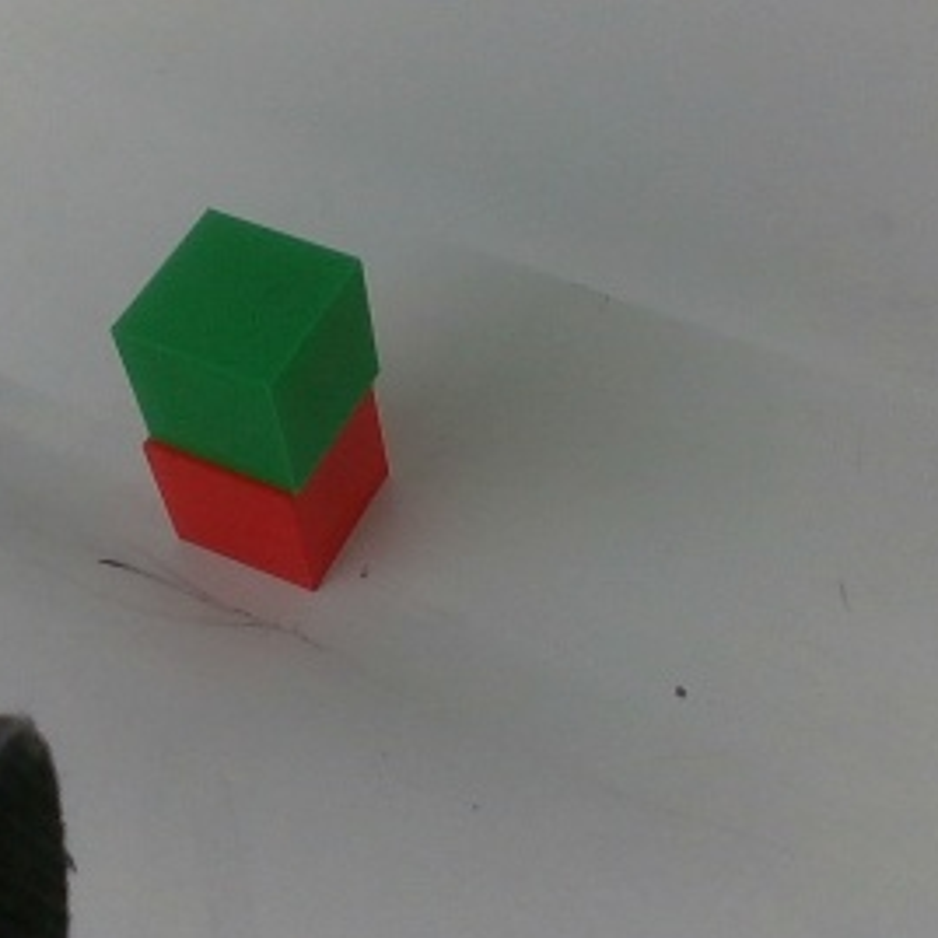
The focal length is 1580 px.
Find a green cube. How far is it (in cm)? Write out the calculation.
Location: (243, 330)
Opposite edges: (138, 302), (363, 391)
Size in pixels = √((363 - 138)² + (391 - 302)²) = 242 px
Physical size ≈ 6.9 cm
Distance from the camera = focal length · physical size / size in pixels = 1580 · 6.9 / 242 = 45.0 cm
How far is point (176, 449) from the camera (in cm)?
45.4
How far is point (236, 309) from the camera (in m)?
0.416
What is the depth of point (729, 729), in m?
0.449
